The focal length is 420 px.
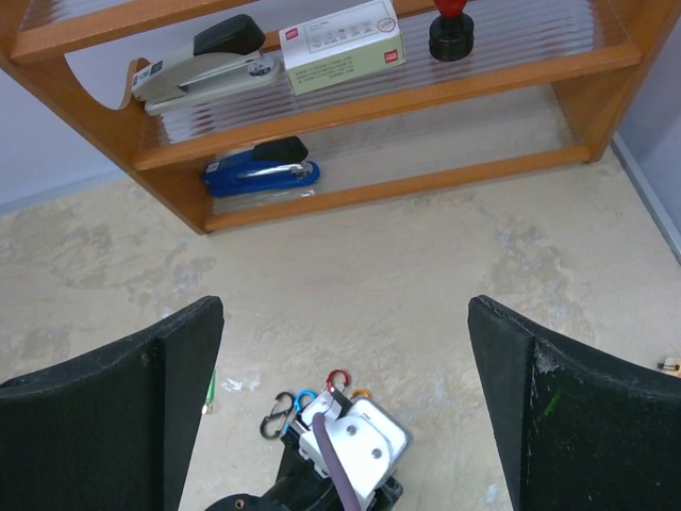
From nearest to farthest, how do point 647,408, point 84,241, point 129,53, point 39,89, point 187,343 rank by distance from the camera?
point 647,408, point 187,343, point 39,89, point 129,53, point 84,241

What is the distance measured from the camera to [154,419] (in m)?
0.10

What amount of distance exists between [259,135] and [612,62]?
0.32 metres

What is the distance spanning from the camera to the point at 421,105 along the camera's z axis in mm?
378

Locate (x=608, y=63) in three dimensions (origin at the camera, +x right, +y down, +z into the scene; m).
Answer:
(0.223, -0.169, 0.352)

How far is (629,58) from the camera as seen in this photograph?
349mm

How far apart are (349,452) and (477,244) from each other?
300 millimetres

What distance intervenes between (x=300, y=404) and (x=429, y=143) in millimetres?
353

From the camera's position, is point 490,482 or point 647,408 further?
point 490,482

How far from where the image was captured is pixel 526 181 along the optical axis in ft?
1.61

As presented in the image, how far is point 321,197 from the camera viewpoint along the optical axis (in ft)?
1.69

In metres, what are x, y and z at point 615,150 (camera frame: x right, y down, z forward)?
(0.318, -0.131, 0.491)

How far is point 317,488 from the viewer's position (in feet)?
0.93

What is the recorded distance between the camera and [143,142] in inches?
16.70

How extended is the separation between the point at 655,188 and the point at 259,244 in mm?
463

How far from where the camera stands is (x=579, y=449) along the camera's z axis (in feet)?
0.26

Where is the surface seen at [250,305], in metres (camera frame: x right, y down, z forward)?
(-0.116, 0.053, 0.502)

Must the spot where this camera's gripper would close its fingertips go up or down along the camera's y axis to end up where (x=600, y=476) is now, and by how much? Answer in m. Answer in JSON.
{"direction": "down", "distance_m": 0.022}

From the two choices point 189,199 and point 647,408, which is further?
point 189,199

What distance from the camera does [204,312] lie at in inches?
5.18

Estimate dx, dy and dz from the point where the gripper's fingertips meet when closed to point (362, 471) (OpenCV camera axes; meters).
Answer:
(0.010, 0.107, 0.094)

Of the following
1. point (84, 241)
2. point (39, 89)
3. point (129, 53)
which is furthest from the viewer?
point (84, 241)

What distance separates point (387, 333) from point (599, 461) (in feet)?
1.26

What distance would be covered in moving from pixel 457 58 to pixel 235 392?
1.345ft

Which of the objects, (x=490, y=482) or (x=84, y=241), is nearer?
(x=490, y=482)

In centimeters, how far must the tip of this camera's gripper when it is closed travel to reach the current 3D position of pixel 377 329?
31.6

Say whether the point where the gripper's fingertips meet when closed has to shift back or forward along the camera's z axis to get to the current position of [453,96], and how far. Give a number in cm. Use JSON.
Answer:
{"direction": "forward", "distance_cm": 22.3}
